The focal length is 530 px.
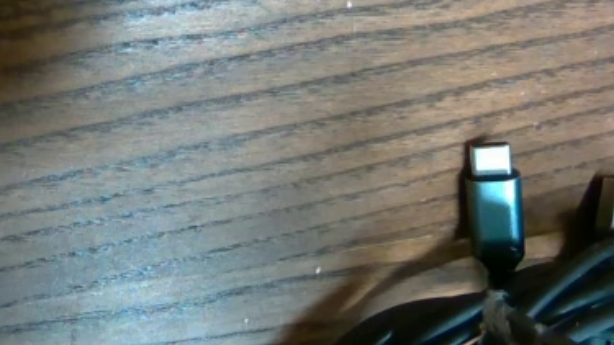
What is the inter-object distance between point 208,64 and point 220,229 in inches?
1.34

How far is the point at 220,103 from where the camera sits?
3.74 inches

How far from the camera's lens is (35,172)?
0.280 ft

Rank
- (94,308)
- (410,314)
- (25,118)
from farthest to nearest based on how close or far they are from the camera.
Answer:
(410,314) → (94,308) → (25,118)

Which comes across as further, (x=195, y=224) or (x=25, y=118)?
(x=195, y=224)

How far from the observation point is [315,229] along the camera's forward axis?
0.384ft

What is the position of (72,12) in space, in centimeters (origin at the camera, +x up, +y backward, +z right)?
(2.5, -7.8, -3.7)

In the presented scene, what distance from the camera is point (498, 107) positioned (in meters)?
0.125

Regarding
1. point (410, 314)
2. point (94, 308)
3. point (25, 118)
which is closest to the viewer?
point (25, 118)

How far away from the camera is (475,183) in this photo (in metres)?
0.128

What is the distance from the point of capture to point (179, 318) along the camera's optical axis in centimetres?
11.1

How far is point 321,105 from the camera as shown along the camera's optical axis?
0.343 ft

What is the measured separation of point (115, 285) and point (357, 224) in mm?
53

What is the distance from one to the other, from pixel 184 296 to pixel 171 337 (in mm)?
11

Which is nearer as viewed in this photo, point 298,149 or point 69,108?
point 69,108

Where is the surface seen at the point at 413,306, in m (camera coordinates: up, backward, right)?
(-0.030, -0.127, 0.023)

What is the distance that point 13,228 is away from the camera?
0.287 ft

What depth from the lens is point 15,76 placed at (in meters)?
0.077

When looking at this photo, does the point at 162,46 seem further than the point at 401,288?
No

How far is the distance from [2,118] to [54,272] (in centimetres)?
3.1

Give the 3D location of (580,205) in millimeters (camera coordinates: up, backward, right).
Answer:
(-8, -153, 71)

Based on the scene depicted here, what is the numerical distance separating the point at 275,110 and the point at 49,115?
0.133ft
